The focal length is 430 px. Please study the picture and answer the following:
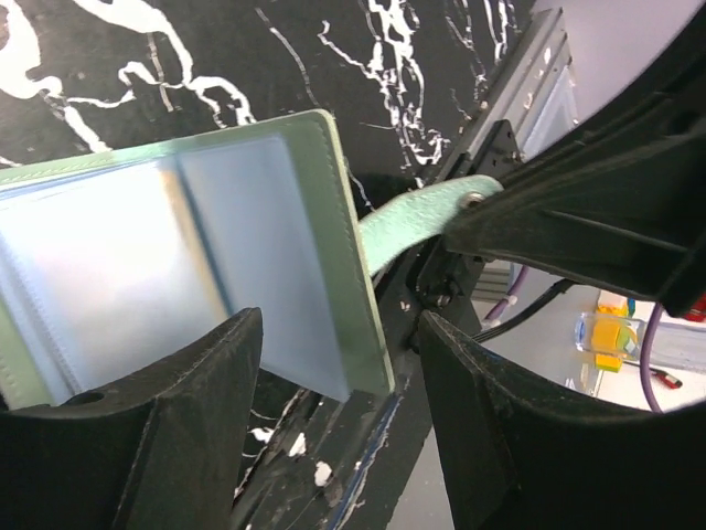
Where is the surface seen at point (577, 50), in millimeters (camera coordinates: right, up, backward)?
(271, 254, -497)

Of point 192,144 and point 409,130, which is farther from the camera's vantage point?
point 409,130

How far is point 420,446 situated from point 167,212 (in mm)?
252

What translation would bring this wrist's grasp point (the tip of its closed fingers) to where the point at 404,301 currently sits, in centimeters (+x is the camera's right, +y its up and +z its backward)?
(4.3, -0.5, -15.2)

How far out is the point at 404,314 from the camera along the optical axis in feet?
0.991

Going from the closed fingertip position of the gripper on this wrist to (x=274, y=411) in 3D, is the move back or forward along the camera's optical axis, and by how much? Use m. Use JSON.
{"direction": "forward", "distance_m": 0.071}

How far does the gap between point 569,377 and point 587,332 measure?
0.070m

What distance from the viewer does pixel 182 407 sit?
7.5cm

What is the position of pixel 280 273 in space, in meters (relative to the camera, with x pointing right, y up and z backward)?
(-0.023, -0.002, -0.159)

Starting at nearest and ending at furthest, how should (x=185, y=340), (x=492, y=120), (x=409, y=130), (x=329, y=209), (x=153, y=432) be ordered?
(x=153, y=432) → (x=329, y=209) → (x=185, y=340) → (x=409, y=130) → (x=492, y=120)

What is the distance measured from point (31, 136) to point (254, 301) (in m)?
0.095

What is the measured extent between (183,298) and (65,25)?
10.4 centimetres

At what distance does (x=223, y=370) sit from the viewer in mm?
100

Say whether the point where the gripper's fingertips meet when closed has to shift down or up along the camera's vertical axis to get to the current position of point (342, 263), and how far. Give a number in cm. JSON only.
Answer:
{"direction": "up", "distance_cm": 2.0}

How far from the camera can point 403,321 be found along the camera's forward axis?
30.1 cm

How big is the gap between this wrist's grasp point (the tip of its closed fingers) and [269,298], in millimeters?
35

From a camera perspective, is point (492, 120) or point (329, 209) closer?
point (329, 209)

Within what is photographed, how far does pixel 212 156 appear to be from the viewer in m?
0.152

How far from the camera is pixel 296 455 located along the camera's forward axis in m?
0.238

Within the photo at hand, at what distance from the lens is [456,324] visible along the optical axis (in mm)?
345

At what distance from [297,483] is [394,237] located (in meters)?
0.160

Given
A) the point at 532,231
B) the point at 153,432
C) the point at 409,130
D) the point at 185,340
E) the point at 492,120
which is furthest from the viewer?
the point at 492,120

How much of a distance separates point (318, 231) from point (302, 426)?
0.144m

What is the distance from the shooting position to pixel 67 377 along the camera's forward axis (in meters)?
0.149

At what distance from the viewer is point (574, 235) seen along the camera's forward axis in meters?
0.157

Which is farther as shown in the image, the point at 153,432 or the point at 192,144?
the point at 192,144

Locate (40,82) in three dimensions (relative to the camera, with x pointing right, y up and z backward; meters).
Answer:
(-0.100, 0.061, -0.140)
